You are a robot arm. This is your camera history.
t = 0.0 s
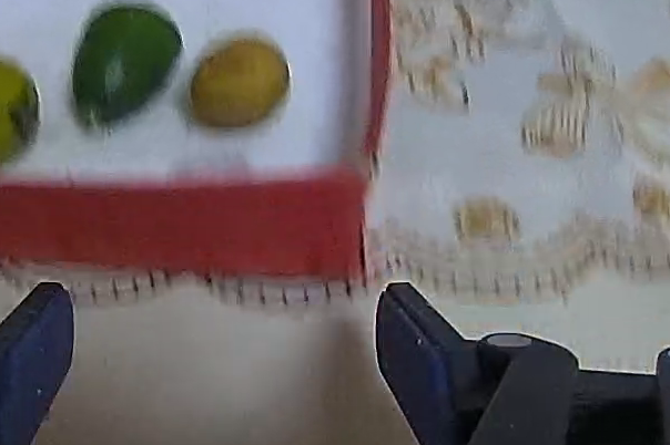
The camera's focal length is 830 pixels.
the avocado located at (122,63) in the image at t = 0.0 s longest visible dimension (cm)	4.2
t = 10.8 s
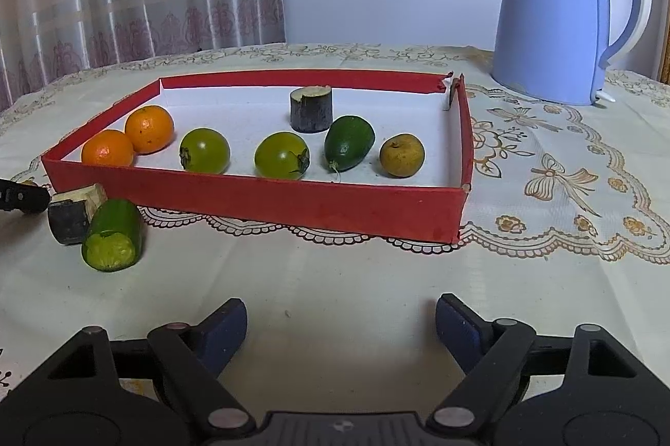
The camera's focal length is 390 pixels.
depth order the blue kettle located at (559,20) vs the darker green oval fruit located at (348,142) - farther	blue kettle
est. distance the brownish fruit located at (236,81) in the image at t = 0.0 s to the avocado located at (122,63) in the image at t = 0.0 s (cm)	3.6
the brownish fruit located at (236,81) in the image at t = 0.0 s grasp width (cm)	2.9
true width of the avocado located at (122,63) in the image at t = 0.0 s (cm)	3.0
